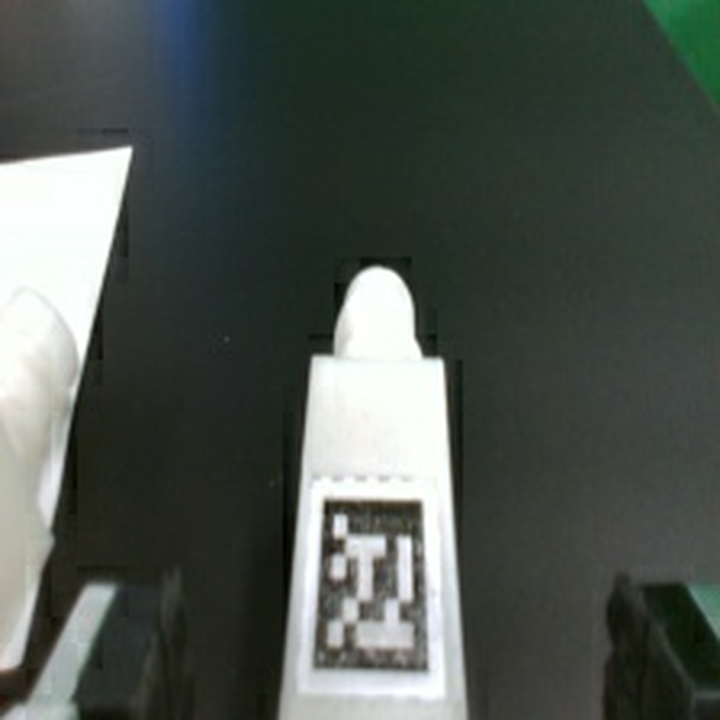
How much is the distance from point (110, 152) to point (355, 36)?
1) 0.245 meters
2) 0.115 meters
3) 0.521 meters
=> 2
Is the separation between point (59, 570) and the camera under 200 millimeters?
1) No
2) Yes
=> 2
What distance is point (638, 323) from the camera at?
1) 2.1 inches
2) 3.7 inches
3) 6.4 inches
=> 3
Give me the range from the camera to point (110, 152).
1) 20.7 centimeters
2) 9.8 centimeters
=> 1
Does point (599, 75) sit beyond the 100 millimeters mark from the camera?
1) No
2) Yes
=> 2
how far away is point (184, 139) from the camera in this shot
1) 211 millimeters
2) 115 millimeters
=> 1
